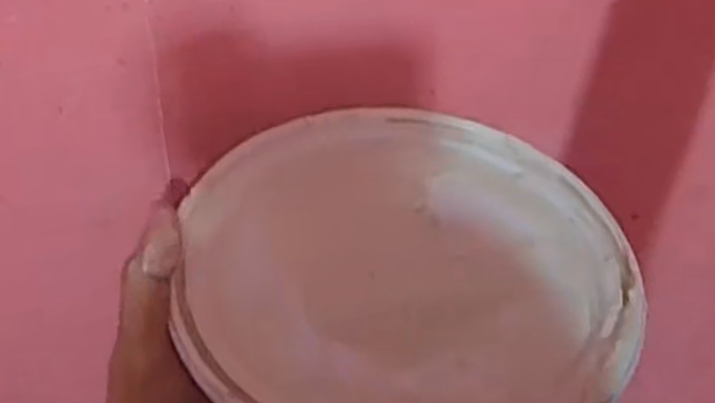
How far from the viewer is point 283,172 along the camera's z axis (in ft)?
1.244

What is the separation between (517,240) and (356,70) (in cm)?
12.1

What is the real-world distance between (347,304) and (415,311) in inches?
1.02

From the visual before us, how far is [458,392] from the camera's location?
31.0 centimetres

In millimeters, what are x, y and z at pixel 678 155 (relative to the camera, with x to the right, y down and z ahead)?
(193, -28, 536)

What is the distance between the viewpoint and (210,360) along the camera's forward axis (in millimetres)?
306

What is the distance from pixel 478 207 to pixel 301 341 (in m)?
0.101

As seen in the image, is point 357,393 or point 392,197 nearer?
point 357,393

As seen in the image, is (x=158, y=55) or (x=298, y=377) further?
(x=158, y=55)

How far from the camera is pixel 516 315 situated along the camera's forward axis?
0.337 meters

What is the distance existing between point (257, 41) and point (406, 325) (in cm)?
15.2

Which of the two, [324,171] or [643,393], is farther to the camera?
[643,393]

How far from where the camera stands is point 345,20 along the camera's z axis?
0.410 metres

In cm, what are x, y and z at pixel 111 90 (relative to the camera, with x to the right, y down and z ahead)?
(-10.9, -4.9, 39.9)

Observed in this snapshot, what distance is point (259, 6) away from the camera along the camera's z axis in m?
0.393

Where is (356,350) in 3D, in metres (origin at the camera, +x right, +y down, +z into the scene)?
(0.000, 0.054, 0.324)

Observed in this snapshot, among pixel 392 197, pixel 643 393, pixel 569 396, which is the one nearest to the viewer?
pixel 569 396

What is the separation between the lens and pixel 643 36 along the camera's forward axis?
515mm

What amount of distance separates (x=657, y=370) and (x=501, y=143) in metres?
0.439

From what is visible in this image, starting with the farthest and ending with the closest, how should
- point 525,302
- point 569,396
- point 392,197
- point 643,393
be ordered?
point 643,393 → point 392,197 → point 525,302 → point 569,396

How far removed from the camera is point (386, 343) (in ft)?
1.074

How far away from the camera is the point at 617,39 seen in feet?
1.720

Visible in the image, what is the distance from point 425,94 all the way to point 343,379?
17.9cm
